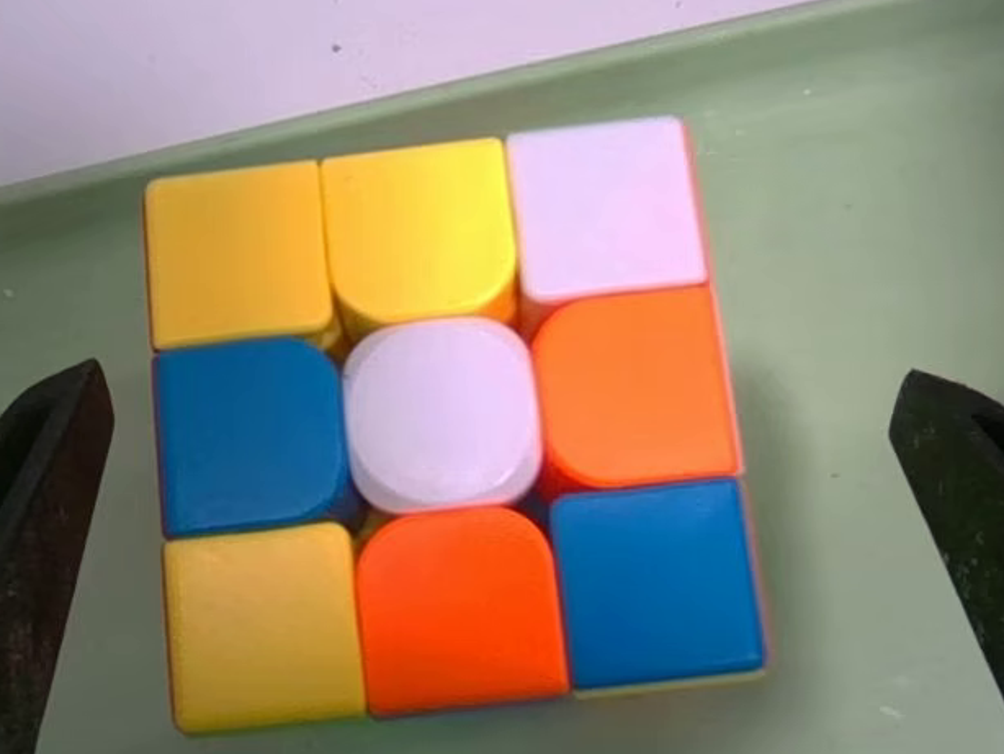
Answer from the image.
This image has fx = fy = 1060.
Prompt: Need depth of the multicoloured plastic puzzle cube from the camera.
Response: approx. 10.0 centimeters

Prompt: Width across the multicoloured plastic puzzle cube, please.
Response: approx. 5.5 centimeters

